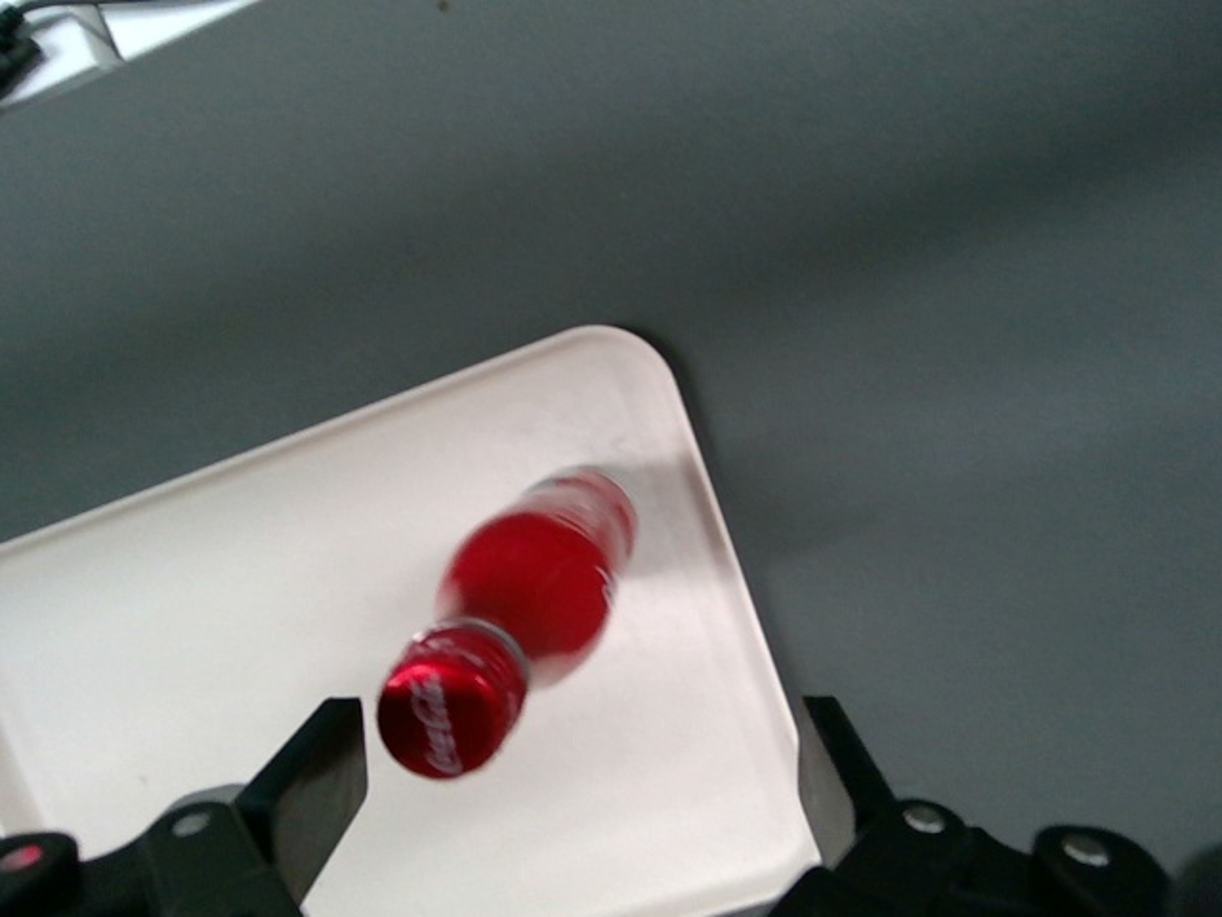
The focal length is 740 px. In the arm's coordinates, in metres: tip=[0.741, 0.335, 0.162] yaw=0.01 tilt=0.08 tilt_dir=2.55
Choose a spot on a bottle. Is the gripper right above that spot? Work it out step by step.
Bottle: at (537, 585)
Going straight down, the gripper lands at: (601, 623)
Error right in the picture ≈ -0.016 m
Error up in the picture ≈ 0.015 m
Picture right, in the arm's axes = (cos(yaw), sin(yaw)) = (cos(0.01), sin(0.01)) = (1.000, 0.010)
Picture up, in the arm's axes = (-sin(yaw), cos(yaw)) = (-0.010, 1.000)
Move = error right · picture right + error up · picture up = -0.016 · (1.000, 0.010) + 0.015 · (-0.010, 1.000) = (-0.016, 0.015) m
Target = tip + move = (0.741, 0.335) + (-0.016, 0.015) = (0.725, 0.350) m
Distance to move = √((-0.016)² + 0.015²) = 0.022 m
Lined up (within 0.02 m)? 0.022 ≥ 0.02, so no
